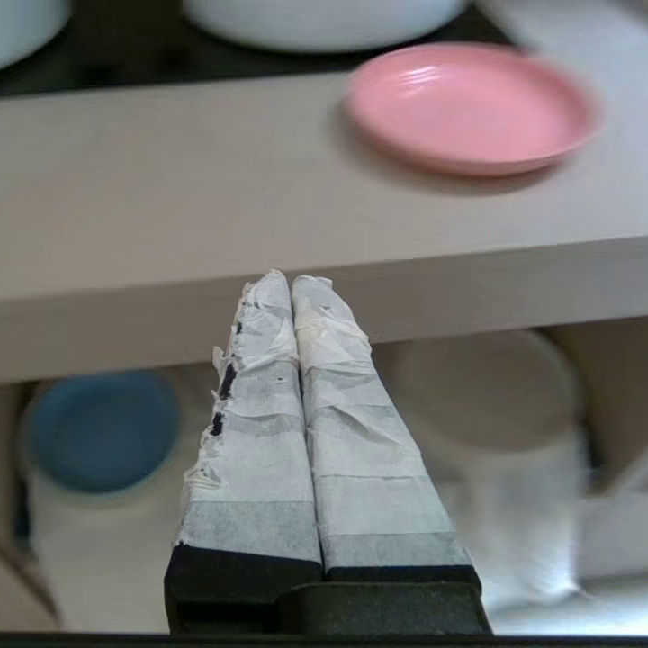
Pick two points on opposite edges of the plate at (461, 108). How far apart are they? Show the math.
True size ≈ 19.6 cm
Opposite edges: (344, 99), (594, 120)
Size in the image = sqrt((594 - 344)^2 + (120 - 99)^2) = 251 px
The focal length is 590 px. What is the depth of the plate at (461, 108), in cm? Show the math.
Depth = focal length * true size / size in the image = 590 * 19.6 / 251 = 46.1 cm
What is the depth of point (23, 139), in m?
0.500
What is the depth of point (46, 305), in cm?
38.3
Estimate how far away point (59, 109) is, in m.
0.530
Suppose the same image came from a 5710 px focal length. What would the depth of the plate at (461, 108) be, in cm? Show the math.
Depth = focal length * true size / size in the image = 5710 * 19.6 / 251 = 445.9 cm
